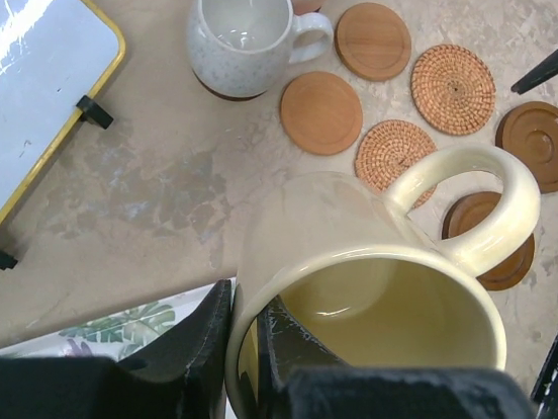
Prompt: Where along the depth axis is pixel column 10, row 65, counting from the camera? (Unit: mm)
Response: 307 millimeters.

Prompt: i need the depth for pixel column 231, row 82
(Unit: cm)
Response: 34.5 centimeters.

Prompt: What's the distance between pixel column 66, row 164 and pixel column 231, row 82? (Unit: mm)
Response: 171 millimeters.

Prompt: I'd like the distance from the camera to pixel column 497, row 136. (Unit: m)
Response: 0.464 meters.

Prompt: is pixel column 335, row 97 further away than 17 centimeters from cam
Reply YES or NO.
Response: YES.

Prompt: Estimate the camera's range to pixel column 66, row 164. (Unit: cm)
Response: 35.8 centimeters.

